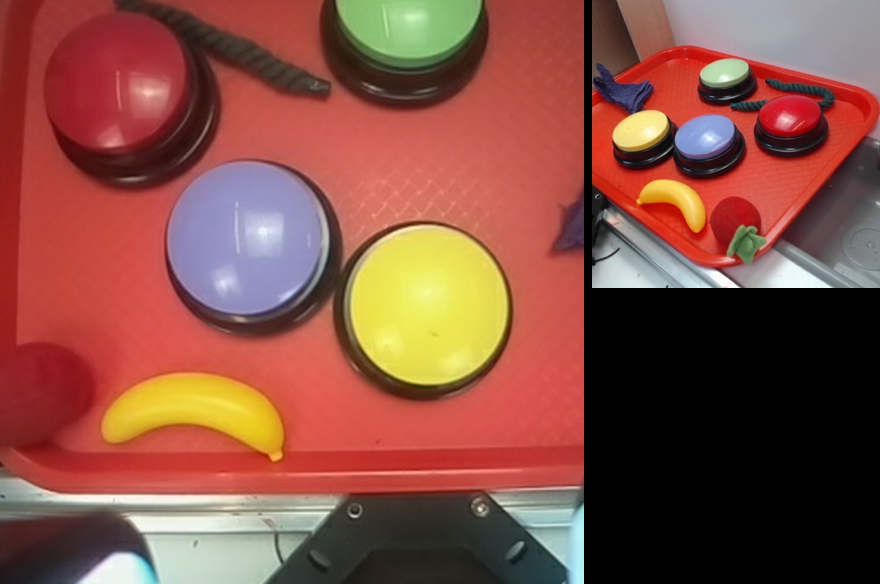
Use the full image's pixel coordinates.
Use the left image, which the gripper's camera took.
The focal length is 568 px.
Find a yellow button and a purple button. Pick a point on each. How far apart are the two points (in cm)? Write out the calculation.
Yellow button: at (429, 305), depth ~ 25.0 cm
Purple button: at (248, 237), depth ~ 25.2 cm
Difference in the image plane ~ 8.6 cm
Depth difference = 25.2 - 25.0 = 0.2 cm
Distance = sqrt(difference in the image plane**2 + depth difference**2) = sqrt(8.6**2 + 0.2**2) = 8.6 cm
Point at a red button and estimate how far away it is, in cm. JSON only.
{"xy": [120, 77], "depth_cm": 25.2}
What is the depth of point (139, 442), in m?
0.276
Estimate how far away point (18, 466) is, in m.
0.261
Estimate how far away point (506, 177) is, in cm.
28.8
